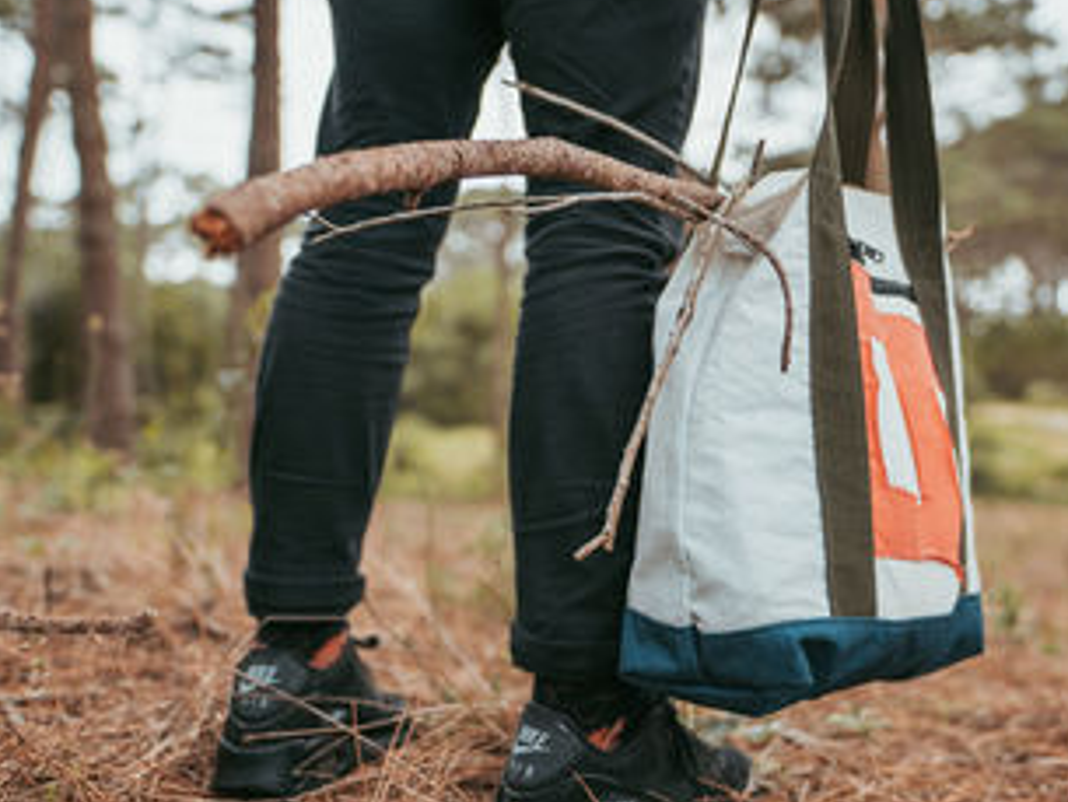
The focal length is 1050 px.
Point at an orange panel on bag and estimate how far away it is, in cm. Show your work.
Location: (922, 439)
Edge pixels: (866, 271), (929, 558)
Span in the image = √((929 − 866)² + (558 − 271)²) = 294 px
Actual span ≈ 24.2 cm
Distance = focal length × actual span ÷ span in the image = 1050 × 24.2 ÷ 294 = 86.4 cm
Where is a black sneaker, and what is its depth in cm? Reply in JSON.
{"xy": [611, 793], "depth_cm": 89.6}
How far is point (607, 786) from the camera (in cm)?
89.6
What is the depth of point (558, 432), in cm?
89.8
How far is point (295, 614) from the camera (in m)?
1.000
